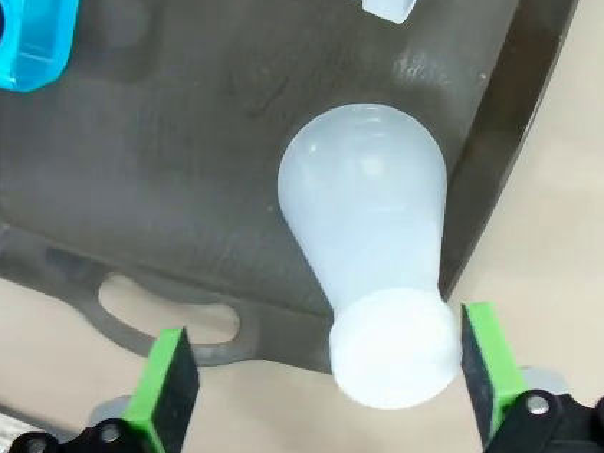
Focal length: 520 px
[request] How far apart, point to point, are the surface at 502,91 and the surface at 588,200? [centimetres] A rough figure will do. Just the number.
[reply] 10
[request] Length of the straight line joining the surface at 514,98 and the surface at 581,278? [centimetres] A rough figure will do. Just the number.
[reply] 14
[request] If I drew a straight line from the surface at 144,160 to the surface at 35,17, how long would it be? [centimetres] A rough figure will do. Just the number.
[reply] 10
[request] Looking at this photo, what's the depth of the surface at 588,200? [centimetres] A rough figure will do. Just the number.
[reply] 28
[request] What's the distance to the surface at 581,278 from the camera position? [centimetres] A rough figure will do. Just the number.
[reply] 30
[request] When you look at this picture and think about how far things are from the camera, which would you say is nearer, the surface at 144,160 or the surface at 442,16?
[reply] surface at 442,16
